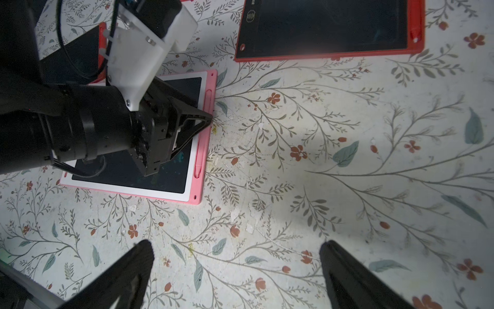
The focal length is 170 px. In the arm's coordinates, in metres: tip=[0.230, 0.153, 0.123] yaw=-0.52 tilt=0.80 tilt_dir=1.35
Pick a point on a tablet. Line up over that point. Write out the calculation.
Tablet: pixel (165, 192)
Where the gripper would land: (268, 229)
Offset right in the image ~ -0.141 m
Offset up in the image ~ 0.038 m
Image right, in the arm's axes = (cos(yaw), sin(yaw)) = (cos(-0.52), sin(-0.52)) = (0.868, -0.497)
Image up, in the arm's axes = (-sin(yaw), cos(yaw)) = (0.497, 0.868)
Move = offset right * image right + offset up * image up = -0.141 * (0.868, -0.497) + 0.038 * (0.497, 0.868) = (-0.104, 0.103) m
Target = tip + move = (0.230, 0.153) + (-0.104, 0.103) = (0.126, 0.256) m
Distance to move = sqrt((-0.104)**2 + 0.103**2) = 0.146 m
Already lined up (within 0.02 m)? 0.146 >= 0.02, so no
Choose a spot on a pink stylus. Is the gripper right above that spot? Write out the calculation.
Pink stylus: pixel (203, 138)
Where the gripper would land: (268, 229)
Offset right in the image ~ -0.086 m
Offset up in the image ~ 0.108 m
Image right, in the arm's axes = (cos(yaw), sin(yaw)) = (cos(-0.52), sin(-0.52)) = (0.868, -0.497)
Image up, in the arm's axes = (-sin(yaw), cos(yaw)) = (0.497, 0.868)
Move = offset right * image right + offset up * image up = -0.086 * (0.868, -0.497) + 0.108 * (0.497, 0.868) = (-0.021, 0.136) m
Target = tip + move = (0.230, 0.153) + (-0.021, 0.136) = (0.209, 0.289) m
Distance to move = sqrt((-0.021)**2 + 0.136**2) = 0.138 m
Lined up (within 0.02 m)? 0.138 >= 0.02, so no
